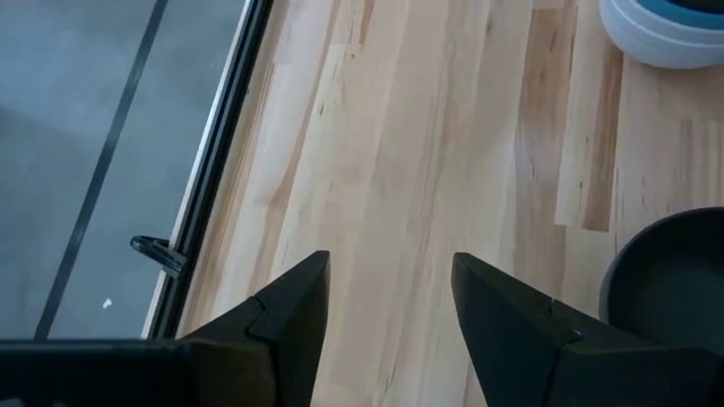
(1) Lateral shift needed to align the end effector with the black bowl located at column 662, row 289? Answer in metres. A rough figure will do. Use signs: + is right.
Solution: 0.22
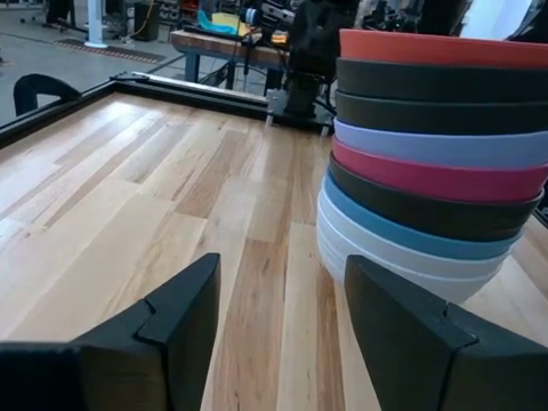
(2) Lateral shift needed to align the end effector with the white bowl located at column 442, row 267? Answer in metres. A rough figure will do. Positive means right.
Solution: 0.11
